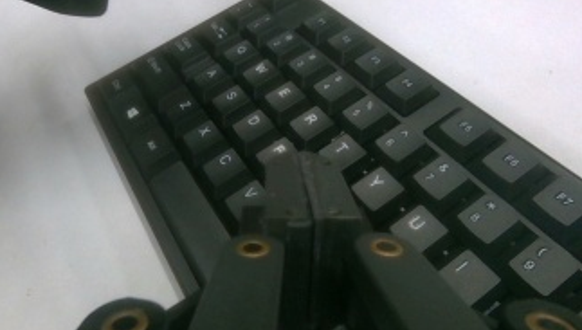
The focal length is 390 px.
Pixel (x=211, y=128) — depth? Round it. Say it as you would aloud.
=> Six inches.
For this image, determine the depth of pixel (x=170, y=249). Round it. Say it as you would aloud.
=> Five inches.
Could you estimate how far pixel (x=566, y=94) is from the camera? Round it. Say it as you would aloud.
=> Seven inches.
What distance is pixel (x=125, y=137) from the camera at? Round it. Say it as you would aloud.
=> Seven inches.
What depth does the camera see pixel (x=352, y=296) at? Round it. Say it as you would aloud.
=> Three inches.
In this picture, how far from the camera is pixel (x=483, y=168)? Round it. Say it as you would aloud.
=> Five inches.
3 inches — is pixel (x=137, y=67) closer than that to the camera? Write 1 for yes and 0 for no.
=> 0
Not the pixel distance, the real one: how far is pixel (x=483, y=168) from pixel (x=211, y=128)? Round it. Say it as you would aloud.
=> Four inches.
